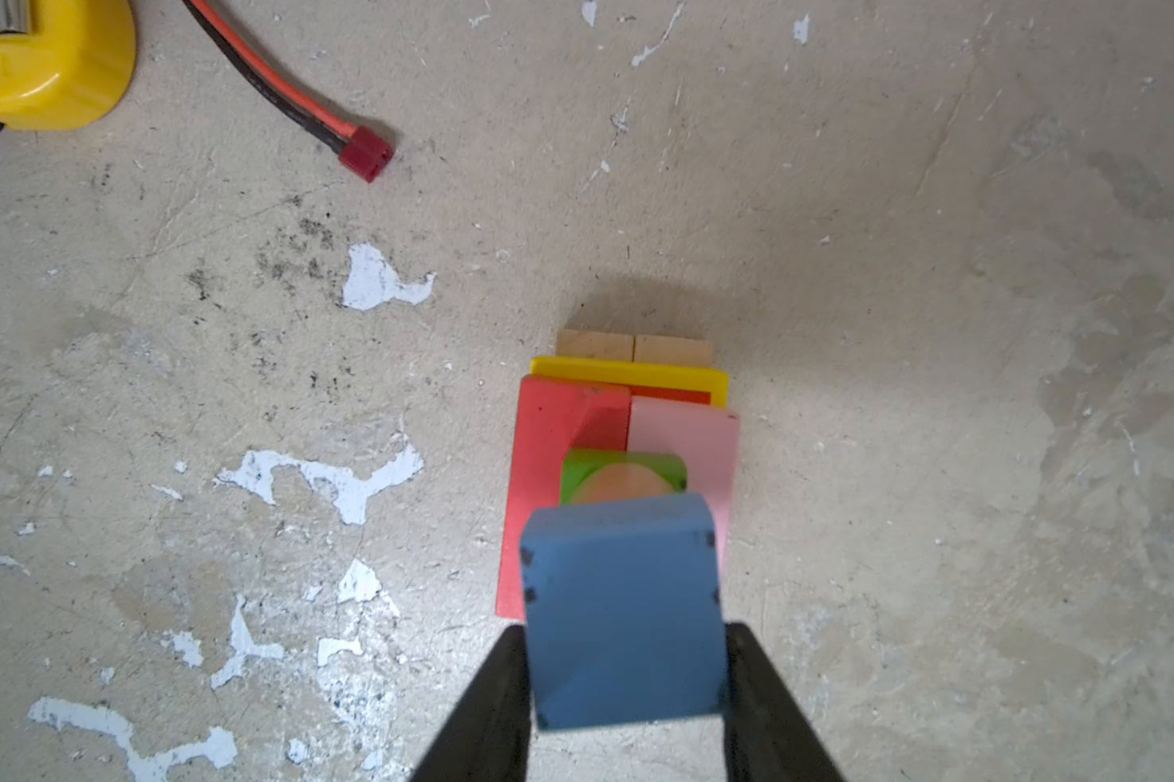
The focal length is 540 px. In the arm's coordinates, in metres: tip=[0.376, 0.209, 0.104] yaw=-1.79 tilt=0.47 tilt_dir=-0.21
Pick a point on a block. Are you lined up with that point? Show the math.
Block: at (621, 604)
Spot straight below the gripper: (617, 659)
Error right in the image ~ 0.001 m
Error up in the image ~ 0.015 m
Image right, in the arm's axes = (cos(yaw), sin(yaw)) = (cos(-1.79), sin(-1.79)) = (-0.217, -0.976)
Image up, in the arm's axes = (-sin(yaw), cos(yaw)) = (0.976, -0.217)
Move = error right * image right + error up * image up = 0.001 * (-0.217, -0.976) + 0.015 * (0.976, -0.217) = (0.014, -0.004) m
New position = tip + move = (0.376, 0.209) + (0.014, -0.004) = (0.390, 0.205) m
Length of the move = sqrt(0.014**2 + (-0.004)**2) = 0.015 m
Lined up (within 0.02 m)? 0.015 < 0.02, so yes
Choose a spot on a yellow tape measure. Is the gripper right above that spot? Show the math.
Yellow tape measure: at (9, 17)
Spot straight below the gripper: (617, 659)
Error right in the image ~ -0.172 m
Error up in the image ~ 0.140 m
Image right, in the arm's axes = (cos(yaw), sin(yaw)) = (cos(-1.79), sin(-1.79)) = (-0.217, -0.976)
Image up, in the arm's axes = (-sin(yaw), cos(yaw)) = (0.976, -0.217)
Move = error right * image right + error up * image up = -0.172 * (-0.217, -0.976) + 0.140 * (0.976, -0.217) = (0.174, 0.137) m
New position = tip + move = (0.376, 0.209) + (0.174, 0.137) = (0.550, 0.346) m
Length of the move = sqrt(0.174**2 + 0.137**2) = 0.221 m
Lined up (within 0.02 m)? 0.221 >= 0.02, so no
